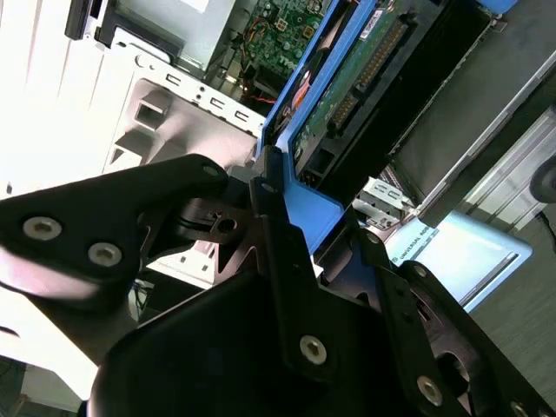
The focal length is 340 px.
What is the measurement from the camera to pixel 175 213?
103mm

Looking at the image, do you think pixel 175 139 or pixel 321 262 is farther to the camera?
pixel 175 139

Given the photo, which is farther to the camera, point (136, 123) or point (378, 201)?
point (136, 123)

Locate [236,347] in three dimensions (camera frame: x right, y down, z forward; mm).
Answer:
(-8, 28, 67)

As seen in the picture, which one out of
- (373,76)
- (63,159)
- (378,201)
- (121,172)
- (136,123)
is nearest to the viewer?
(121,172)

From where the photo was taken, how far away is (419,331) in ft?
0.279

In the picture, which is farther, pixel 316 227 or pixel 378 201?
pixel 378 201

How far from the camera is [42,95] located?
443mm

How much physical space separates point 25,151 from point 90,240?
20.89 inches

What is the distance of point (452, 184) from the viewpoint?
31.8 centimetres

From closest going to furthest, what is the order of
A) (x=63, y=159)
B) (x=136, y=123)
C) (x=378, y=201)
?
(x=378, y=201)
(x=136, y=123)
(x=63, y=159)

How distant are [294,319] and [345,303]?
0.024 m

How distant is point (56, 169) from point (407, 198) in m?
0.481

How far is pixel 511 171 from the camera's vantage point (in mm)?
496

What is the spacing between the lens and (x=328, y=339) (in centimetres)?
7.1

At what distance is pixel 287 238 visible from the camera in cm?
9.4

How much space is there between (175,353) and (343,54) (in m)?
0.127

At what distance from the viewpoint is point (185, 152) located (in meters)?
0.472

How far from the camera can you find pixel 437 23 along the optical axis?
0.109 metres

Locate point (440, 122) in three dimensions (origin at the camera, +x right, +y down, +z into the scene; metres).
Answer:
(0.185, -0.095, 0.387)

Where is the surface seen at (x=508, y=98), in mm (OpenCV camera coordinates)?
(195, -91, 287)

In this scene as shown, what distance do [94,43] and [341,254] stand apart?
9.90 inches

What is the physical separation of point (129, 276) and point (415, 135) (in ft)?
1.437
